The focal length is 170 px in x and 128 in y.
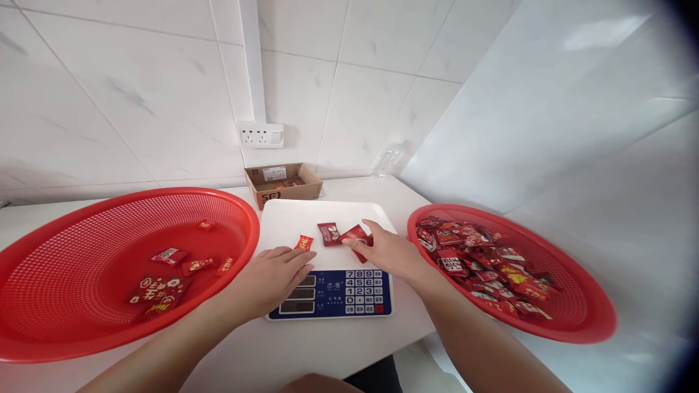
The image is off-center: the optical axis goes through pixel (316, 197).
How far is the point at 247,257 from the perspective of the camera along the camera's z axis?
0.291m

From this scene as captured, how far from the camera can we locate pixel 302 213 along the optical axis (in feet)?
1.379

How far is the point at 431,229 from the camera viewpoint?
47.7 centimetres

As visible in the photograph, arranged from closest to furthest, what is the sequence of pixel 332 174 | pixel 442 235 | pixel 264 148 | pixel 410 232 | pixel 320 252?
pixel 320 252
pixel 410 232
pixel 442 235
pixel 264 148
pixel 332 174

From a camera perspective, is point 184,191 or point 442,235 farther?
point 442,235

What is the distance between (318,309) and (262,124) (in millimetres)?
565

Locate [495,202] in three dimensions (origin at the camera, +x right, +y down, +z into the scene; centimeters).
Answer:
(55.6, 1.9, 53.6)

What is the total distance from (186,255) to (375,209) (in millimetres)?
460

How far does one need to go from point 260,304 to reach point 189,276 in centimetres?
23.5

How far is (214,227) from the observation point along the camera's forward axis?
445 mm

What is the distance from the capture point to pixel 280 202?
1.449ft

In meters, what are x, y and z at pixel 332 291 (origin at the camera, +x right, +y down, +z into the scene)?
(0.029, 0.229, 0.316)

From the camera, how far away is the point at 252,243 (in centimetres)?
31.0

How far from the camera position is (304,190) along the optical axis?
53.0cm

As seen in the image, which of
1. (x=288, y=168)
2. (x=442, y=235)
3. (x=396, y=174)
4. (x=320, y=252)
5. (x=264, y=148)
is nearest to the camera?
(x=320, y=252)

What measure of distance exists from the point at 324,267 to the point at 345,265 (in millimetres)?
41

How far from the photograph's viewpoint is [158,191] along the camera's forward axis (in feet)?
1.266

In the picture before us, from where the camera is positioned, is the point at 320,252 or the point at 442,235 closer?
the point at 320,252

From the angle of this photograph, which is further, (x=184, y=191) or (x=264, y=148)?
(x=264, y=148)

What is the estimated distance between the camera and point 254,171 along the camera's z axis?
0.574 metres

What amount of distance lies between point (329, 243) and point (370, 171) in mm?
558

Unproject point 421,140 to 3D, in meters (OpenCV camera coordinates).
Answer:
(0.440, -0.317, 0.722)

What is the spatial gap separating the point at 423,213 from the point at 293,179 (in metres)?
0.450
